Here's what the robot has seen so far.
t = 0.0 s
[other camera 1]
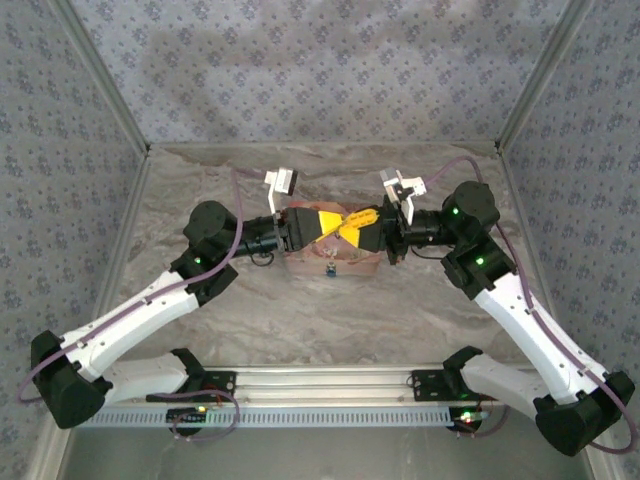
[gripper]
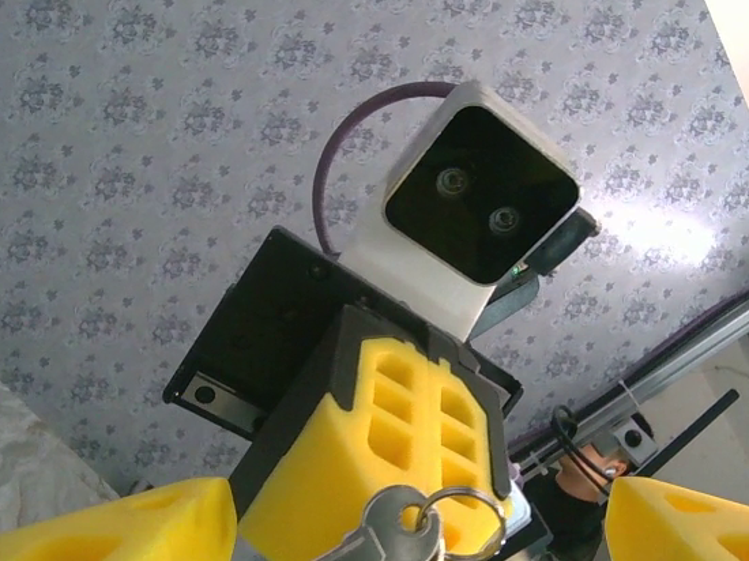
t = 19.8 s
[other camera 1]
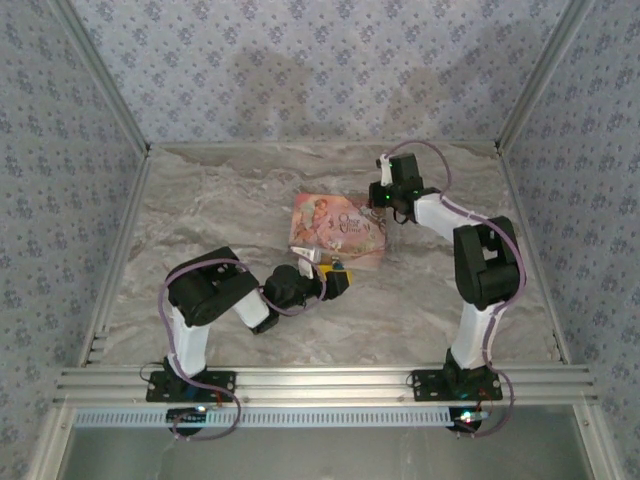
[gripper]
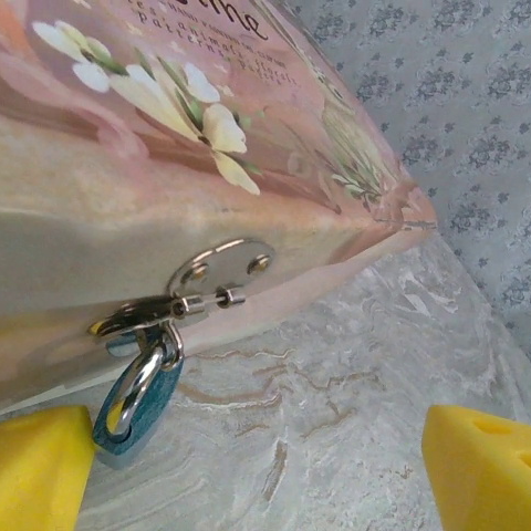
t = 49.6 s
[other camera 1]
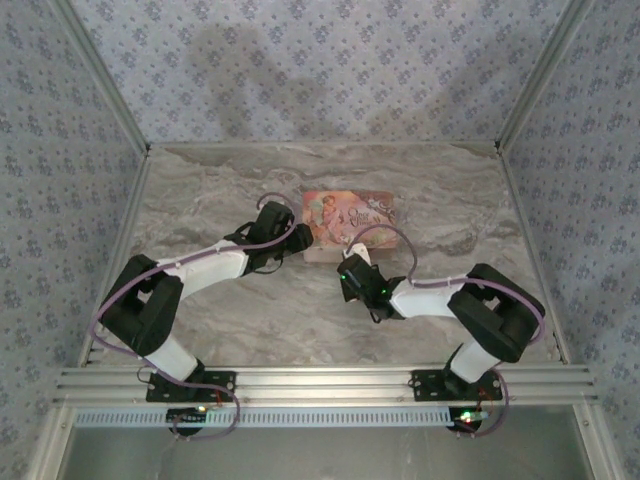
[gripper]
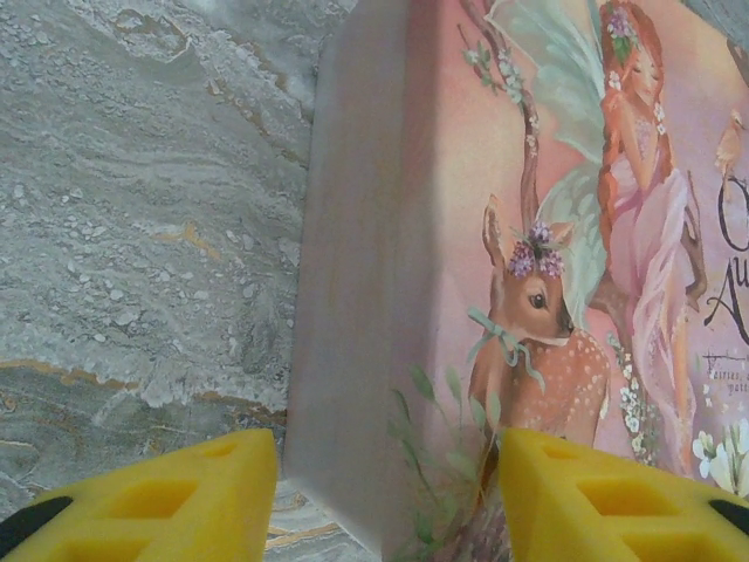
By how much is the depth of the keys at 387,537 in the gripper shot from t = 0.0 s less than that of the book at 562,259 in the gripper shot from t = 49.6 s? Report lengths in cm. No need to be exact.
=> 4 centimeters
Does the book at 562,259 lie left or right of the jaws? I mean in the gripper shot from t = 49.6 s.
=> Right
